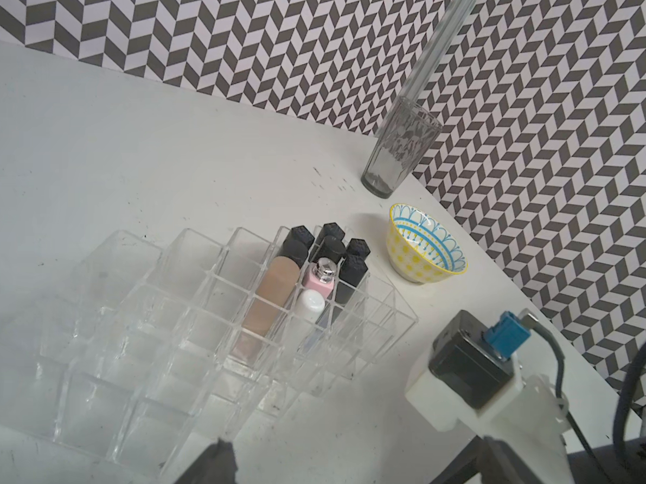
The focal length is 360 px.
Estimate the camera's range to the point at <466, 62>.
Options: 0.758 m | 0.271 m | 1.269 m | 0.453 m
0.758 m
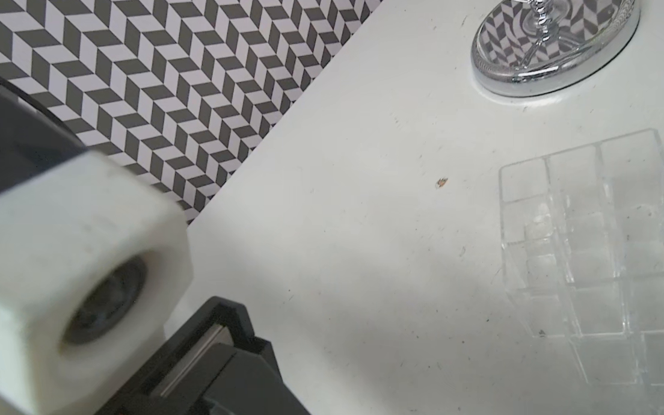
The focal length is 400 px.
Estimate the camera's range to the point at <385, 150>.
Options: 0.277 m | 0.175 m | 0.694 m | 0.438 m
0.438 m
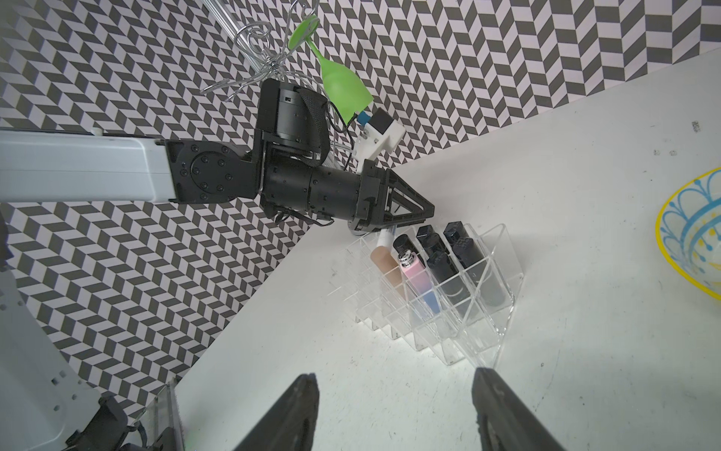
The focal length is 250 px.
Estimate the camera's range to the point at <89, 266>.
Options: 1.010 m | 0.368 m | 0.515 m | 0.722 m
0.515 m
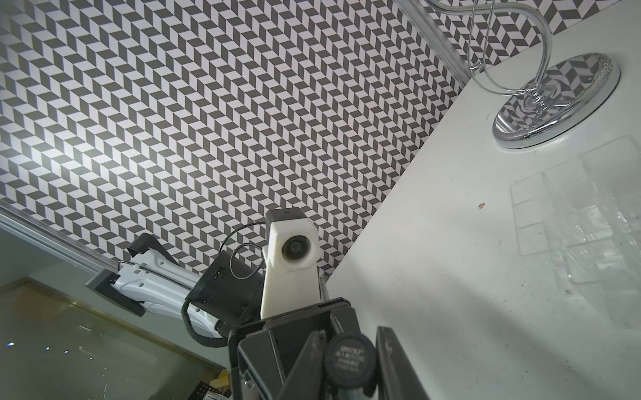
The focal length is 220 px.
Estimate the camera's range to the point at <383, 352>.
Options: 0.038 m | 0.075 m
0.075 m
